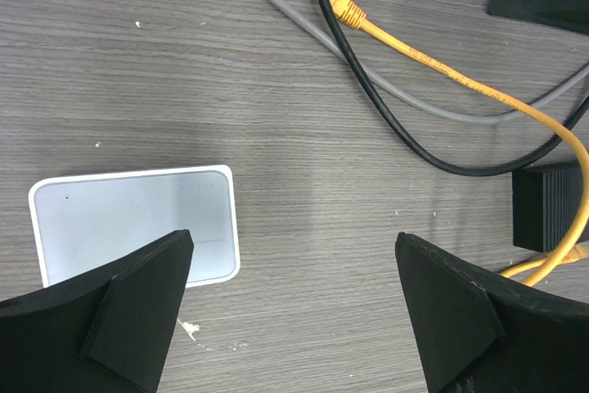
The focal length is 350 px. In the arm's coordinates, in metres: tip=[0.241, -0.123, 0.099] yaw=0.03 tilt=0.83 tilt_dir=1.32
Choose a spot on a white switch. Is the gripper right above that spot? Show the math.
White switch: at (132, 217)
Where the gripper would land: (253, 214)
Gap right in the image ≈ -0.071 m
Gap up in the image ≈ 0.003 m
Image right, in the arm's axes = (cos(yaw), sin(yaw)) = (cos(0.03), sin(0.03)) = (1.000, 0.030)
Image up, in the arm's axes = (-sin(yaw), cos(yaw)) = (-0.030, 1.000)
Move = gap right × image right + gap up × image up = -0.071 × (1.000, 0.030) + 0.003 × (-0.030, 1.000) = (-0.071, 0.001) m
Goal = tip + move = (0.241, -0.123) + (-0.071, 0.001) = (0.170, -0.122) m
Distance to move = √((-0.071)² + 0.001²) = 0.071 m
Lined up (within 0.02 m)? 0.071 ≥ 0.02, so no
